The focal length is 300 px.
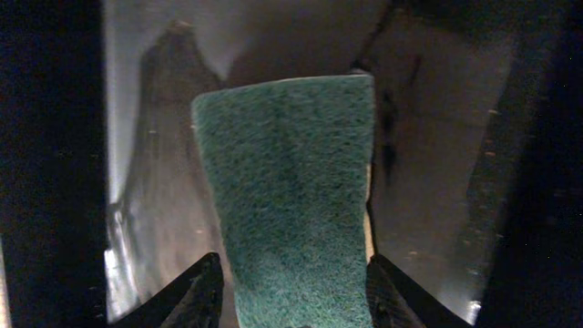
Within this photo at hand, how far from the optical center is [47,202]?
0.111 metres

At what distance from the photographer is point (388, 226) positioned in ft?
0.415

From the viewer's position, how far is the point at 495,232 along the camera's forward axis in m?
0.122

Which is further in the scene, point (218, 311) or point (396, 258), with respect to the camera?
point (396, 258)

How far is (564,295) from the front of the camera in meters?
0.099

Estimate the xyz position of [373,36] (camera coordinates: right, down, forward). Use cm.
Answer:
(3.0, -4.8, 11.0)

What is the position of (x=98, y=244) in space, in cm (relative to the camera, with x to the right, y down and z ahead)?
(-9.1, 3.7, 13.6)

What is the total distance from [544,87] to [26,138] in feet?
0.606

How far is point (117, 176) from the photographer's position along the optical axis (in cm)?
13.2

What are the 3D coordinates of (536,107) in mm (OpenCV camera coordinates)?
(91, -21, 109)

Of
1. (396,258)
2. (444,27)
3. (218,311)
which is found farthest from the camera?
(396,258)

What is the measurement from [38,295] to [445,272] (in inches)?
6.57

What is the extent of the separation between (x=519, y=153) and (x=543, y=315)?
5.9 cm

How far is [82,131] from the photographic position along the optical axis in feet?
0.389

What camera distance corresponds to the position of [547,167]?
0.107 m

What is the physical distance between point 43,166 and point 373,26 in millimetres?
132

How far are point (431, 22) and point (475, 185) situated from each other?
6.6cm

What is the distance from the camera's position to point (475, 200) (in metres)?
0.121

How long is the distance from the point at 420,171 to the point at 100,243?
14.7cm

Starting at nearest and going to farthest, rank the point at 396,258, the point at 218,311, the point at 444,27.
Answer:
the point at 218,311 < the point at 444,27 < the point at 396,258

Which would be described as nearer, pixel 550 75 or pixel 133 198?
pixel 550 75

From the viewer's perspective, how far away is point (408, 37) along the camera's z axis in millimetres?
109
